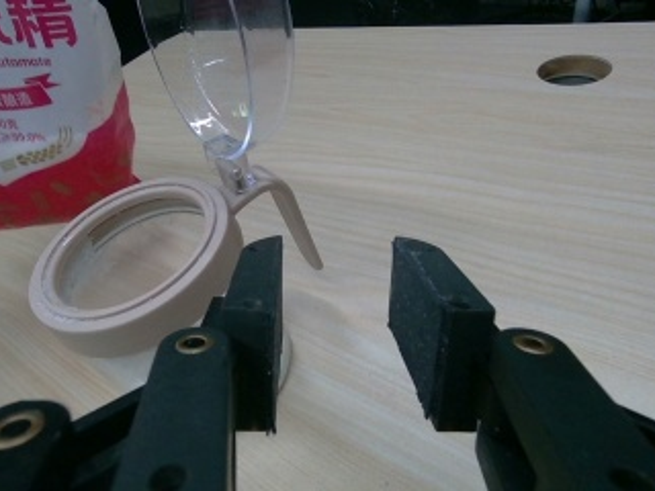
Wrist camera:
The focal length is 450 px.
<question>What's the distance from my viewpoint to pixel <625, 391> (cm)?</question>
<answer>around 18.2 cm</answer>
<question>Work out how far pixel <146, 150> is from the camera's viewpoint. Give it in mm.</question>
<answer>around 409 mm</answer>
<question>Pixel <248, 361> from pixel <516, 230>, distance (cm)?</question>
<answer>around 21.5 cm</answer>
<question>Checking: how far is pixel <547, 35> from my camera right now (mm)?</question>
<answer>around 402 mm</answer>
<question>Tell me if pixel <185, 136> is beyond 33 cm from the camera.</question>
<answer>yes</answer>
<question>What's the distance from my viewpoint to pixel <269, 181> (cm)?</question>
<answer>around 18.0 cm</answer>
